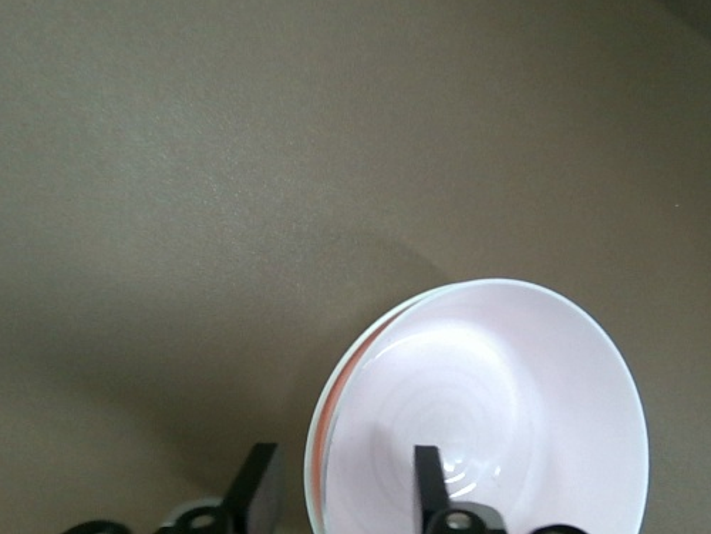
Less than 40 centimetres from the camera: is that where the spot at column 494, row 64 is?
[A] Yes
[B] No
-> [A] Yes
Can you tell how far the spot at column 9, row 302 is from the camera?
[A] 11 centimetres
[B] 20 centimetres
[C] 7 centimetres
-> [B] 20 centimetres
depth of the spot at column 654, row 372
[A] 14 centimetres
[B] 5 centimetres
[C] 9 centimetres
[D] 25 centimetres
-> [D] 25 centimetres
